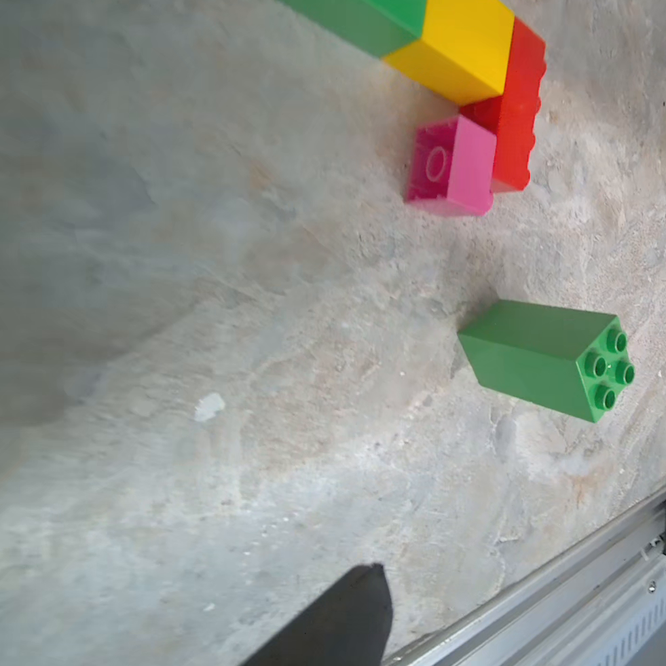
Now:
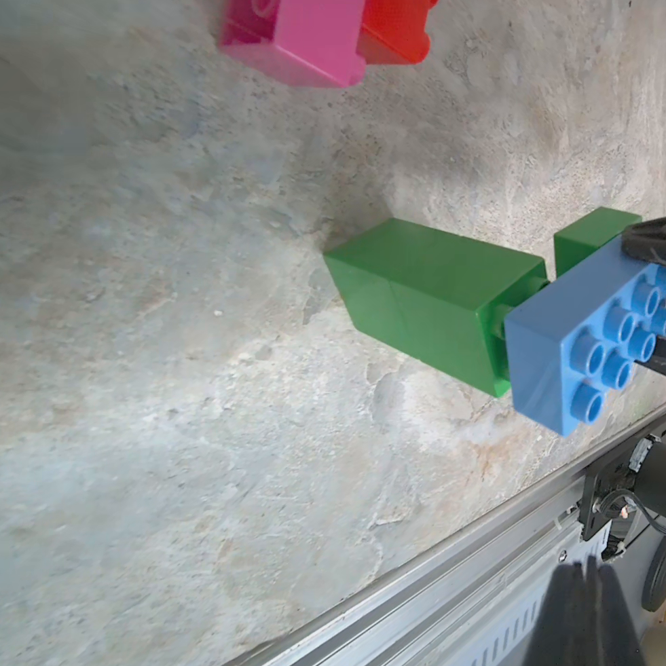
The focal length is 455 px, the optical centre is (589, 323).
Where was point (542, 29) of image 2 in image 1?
[598, 140]
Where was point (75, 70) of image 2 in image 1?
[338, 231]
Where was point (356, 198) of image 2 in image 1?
[481, 285]
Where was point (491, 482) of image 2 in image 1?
[584, 510]
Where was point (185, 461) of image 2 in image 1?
[383, 480]
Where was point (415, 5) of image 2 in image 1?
[521, 153]
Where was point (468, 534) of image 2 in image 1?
[569, 557]
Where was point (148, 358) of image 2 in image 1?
[365, 407]
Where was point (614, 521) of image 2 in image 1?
out of view
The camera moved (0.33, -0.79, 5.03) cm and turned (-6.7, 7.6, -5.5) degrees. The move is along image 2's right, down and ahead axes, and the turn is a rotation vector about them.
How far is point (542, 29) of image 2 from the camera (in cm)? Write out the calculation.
Match in image 1: (598, 140)
Lens distortion: small, but non-square pixels can throw off triangulation
Depth by eye ≈ 21.4 cm
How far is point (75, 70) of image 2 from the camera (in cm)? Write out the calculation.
Match in image 1: (338, 231)
Lens distortion: small, but non-square pixels can throw off triangulation
Depth by eye ≈ 10.0 cm
